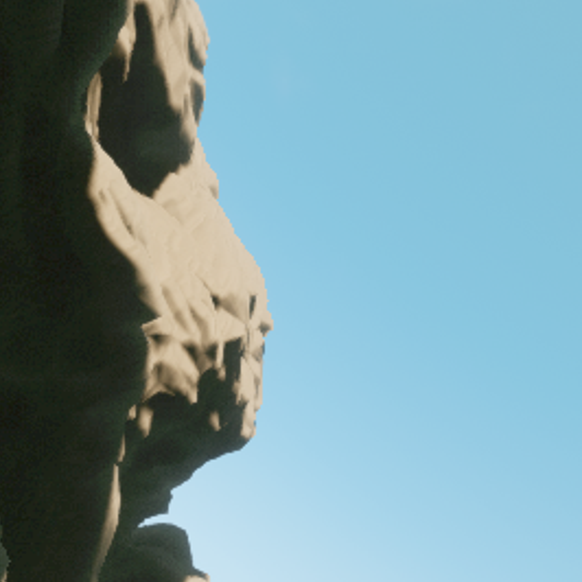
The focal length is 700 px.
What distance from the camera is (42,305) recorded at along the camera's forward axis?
26256 mm

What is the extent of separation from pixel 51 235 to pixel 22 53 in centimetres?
831

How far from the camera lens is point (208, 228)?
52.0 metres

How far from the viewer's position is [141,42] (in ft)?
152

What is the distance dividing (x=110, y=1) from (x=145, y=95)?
25.4m

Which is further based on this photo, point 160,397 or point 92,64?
point 160,397

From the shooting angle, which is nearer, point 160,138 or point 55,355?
point 55,355

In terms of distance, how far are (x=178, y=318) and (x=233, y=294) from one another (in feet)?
28.8

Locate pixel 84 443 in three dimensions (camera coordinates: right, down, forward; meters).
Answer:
(-9.89, 6.95, 32.88)

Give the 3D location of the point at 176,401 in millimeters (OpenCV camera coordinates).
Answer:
(-7295, 6501, 42999)

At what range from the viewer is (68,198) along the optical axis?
26.9 meters

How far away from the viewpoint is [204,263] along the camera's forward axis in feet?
160

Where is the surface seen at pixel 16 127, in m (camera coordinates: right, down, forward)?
(-8.49, -5.02, 20.31)

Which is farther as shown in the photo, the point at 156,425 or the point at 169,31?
the point at 169,31

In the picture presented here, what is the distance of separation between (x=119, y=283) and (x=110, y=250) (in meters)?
1.65

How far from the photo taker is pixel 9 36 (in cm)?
1911

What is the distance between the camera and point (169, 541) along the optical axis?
6410 centimetres

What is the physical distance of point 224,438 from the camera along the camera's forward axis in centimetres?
5719

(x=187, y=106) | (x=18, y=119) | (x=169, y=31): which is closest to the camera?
(x=18, y=119)

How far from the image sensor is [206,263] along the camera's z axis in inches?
1949

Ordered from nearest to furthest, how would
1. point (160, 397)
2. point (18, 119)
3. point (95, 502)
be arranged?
point (18, 119) → point (95, 502) → point (160, 397)

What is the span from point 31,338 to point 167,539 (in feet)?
136

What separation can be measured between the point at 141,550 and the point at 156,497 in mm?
4074
